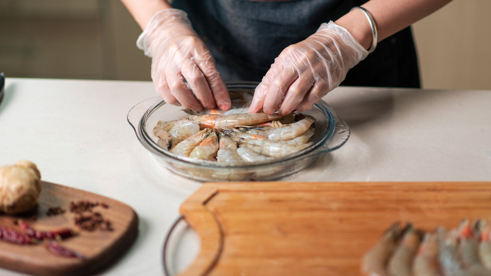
- physical length of the glass pie dish at pixel (x=218, y=171): 242 millimetres.
- nearest to cam (the silver bangle bracelet|the glass pie dish at pixel (x=218, y=171)): The glass pie dish.
- distance camera to the raw shrimp at pixel (x=244, y=119): 775 millimetres.
- range the clear plastic glove at pixel (x=308, y=70) to the silver bangle bracelet at pixel (x=371, y=26): 130 millimetres.
